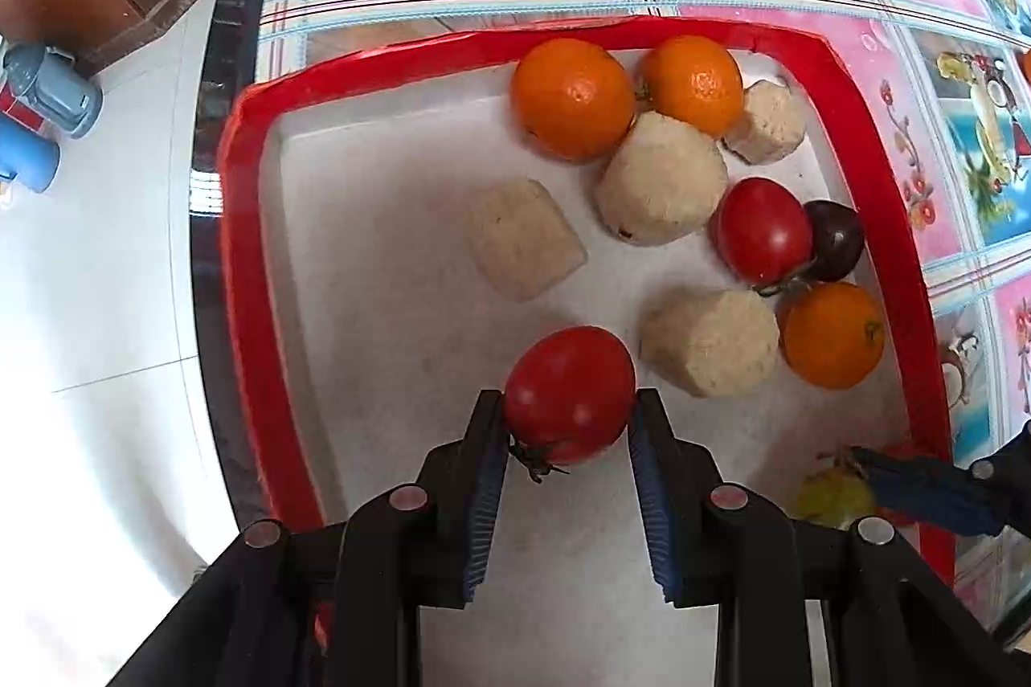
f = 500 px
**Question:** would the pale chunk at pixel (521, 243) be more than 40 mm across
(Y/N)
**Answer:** N

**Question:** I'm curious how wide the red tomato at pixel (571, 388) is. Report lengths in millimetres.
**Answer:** Approx. 33 mm

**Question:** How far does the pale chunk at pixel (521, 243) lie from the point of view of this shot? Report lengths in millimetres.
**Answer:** Approx. 120 mm

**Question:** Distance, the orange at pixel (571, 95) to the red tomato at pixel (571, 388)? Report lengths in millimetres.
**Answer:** Approx. 73 mm

